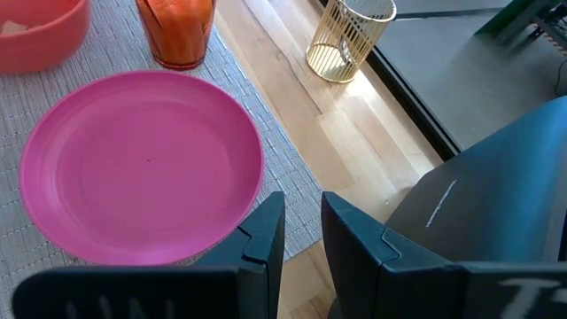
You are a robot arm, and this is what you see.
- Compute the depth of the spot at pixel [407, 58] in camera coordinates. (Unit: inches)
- ~75.0 in
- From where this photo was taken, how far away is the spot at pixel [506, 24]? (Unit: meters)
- ~2.210 m
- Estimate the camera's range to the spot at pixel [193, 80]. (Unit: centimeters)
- ~30.3 cm
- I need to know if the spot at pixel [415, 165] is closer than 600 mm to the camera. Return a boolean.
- True
